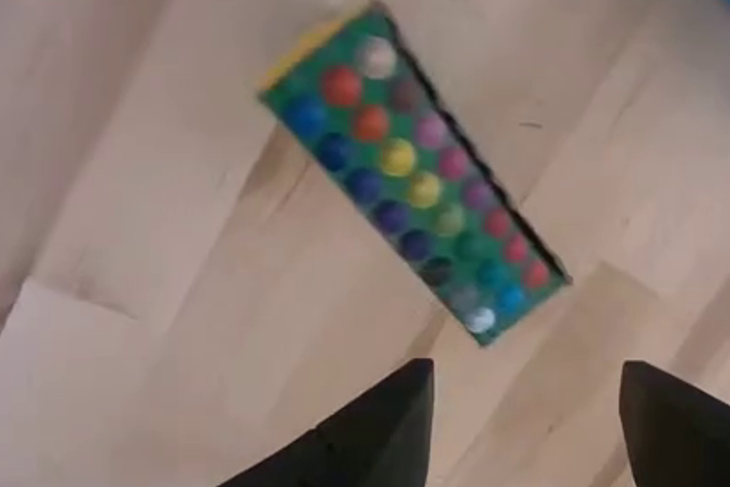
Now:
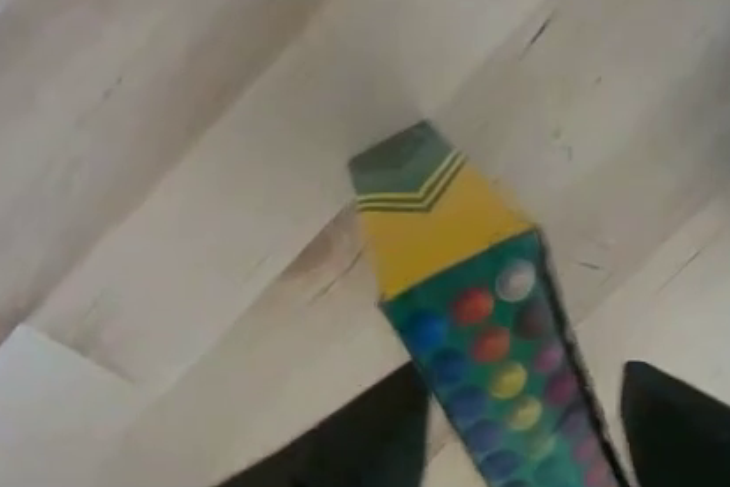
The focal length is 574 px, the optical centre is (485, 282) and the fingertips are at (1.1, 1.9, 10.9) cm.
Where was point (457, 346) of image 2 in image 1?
[339, 129]
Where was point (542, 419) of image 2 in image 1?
[443, 195]
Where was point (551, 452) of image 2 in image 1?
[462, 227]
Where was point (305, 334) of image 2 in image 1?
[281, 242]
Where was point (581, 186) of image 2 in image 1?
[499, 47]
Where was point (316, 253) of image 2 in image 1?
[270, 164]
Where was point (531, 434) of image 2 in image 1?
[438, 212]
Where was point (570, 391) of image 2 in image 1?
[465, 167]
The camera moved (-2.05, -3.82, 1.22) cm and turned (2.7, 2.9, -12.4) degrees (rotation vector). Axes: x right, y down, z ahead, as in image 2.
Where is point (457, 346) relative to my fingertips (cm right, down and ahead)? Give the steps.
Match in image 1: (339, 129)
Lens distortion: small
With the camera's turn undone = (339, 129) rotated by (-2.7, -2.9, 12.4) degrees = (344, 125)
Parallax in y = 125 - 346 = -221 px
Pixels from centre = 125 - 282 = -157 px
Depth = (focal length × move down - pixels from centre × move ahead) / parallax = (574 × (-3.82) - (-157) × 1.22) / (-221) = (-2192.68 - (-191.54)) / (-221) = -2001.14 / (-221) = 9.1 cm
Right of the camera = (x - centre x) × depth / focal length = (457 - 485) × 9.1 / 574 = -0.4 cm
Down from the camera = (y - centre y) × depth / focal length = (346 - 282) × 9.1 / 574 = 1.0 cm
From the fingertips = (right, down, depth) - fingertips = (-0.4, 1.0, 9.1) - (1.1, 1.9, 10.9) = (-1.5, -0.9, -1.8) cm
Between the fingers? maybe
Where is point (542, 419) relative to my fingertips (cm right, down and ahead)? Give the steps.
Match in image 1: (443, 195)
Lens distortion: small
With the camera's turn undone = (443, 195) rotated by (-2.7, -2.9, 12.4) degrees = (431, 212)
Parallax in y = 212 - 419 = -207 px
Pixels from centre = 212 - 282 = -70 px
Depth = (focal length × move down - pixels from centre × move ahead) / parallax = (574 × (-3.82) - (-70) × 1.22) / (-207) = (-2192.68 - (-85.4)) / (-207) = -2107.28 / (-207) = 10.2 cm
Right of the camera = (x - centre x) × depth / focal length = (542 - 485) × 10.2 / 574 = 1.0 cm
Down from the camera = (y - centre y) × depth / focal length = (419 - 282) × 10.2 / 574 = 2.4 cm
From the fingertips = (right, down, depth) - fingertips = (1.0, 2.4, 10.2) - (1.1, 1.9, 10.9) = (-0.1, 0.5, -0.7) cm
Between the fingers? yes
